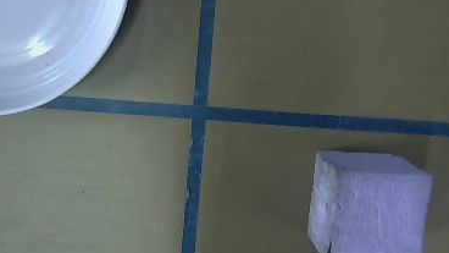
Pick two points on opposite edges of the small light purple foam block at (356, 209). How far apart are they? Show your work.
Real span: about 7.6 cm
Edge pixels: (310, 205), (425, 216)
Apparent span = sqrt((425 - 310)^2 + (216 - 205)^2) = 116 px
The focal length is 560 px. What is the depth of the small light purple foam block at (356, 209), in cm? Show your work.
Depth = focal length * real span / apparent span = 560 * 7.6 / 116 = 36.7 cm
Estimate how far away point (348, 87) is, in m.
0.39
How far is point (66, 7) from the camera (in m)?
0.39
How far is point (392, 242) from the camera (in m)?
0.34
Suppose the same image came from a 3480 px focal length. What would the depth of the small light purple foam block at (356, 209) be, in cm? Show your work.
Depth = focal length * real span / apparent span = 3480 * 7.6 / 116 = 228.0 cm
